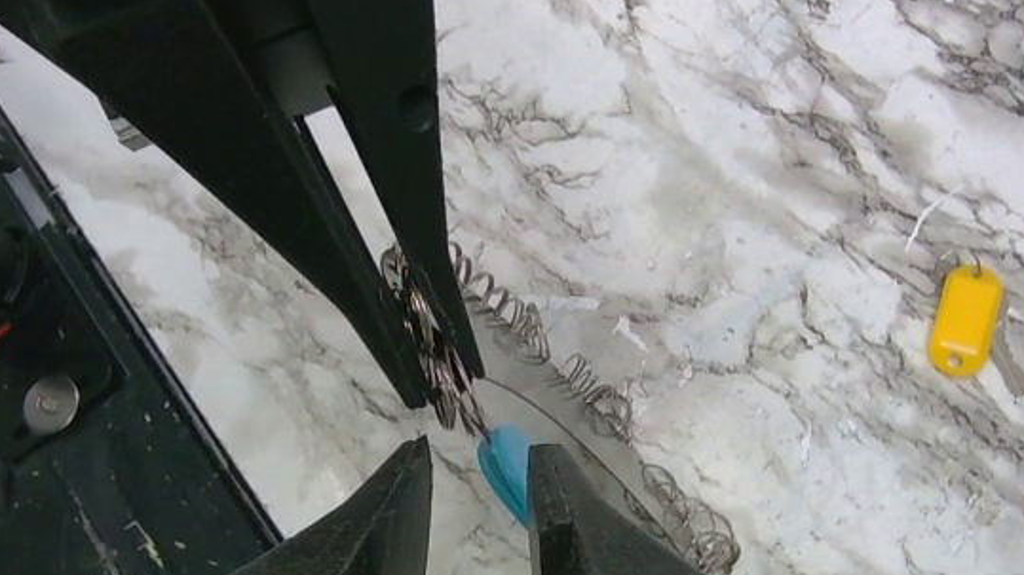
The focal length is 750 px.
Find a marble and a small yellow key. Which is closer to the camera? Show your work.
Marble: pixel (730, 124), depth ≈ 34.9 cm
Small yellow key: pixel (971, 298), depth ≈ 30.3 cm
Compare the depths: 30.3 < 34.9
Closer: small yellow key
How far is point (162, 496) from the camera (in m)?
0.346
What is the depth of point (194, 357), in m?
0.363
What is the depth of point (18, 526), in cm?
35.1
